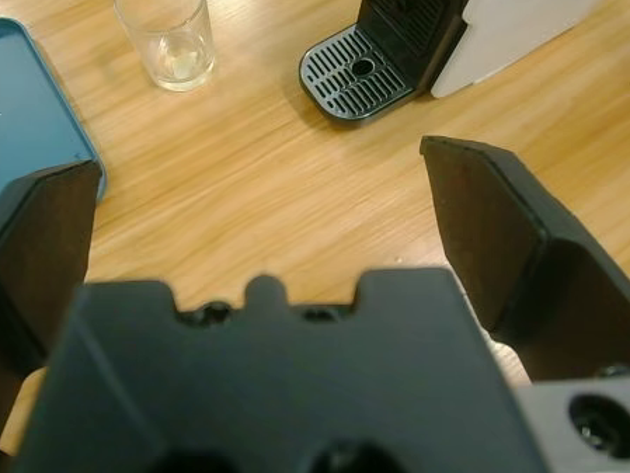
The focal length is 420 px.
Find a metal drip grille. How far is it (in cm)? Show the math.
Location: (350, 76)
Edges: (316, 100), (382, 55)
Size in the image = sqrt((382 - 316)**2 + (100 - 55)**2) = 80 px
Physical size ~ 7.2 cm
Depth = focal length * physical size / size in the image = 420 * 7.2 / 80 = 37.8 cm
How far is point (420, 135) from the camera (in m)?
0.361
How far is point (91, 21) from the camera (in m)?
0.419
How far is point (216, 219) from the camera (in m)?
0.344
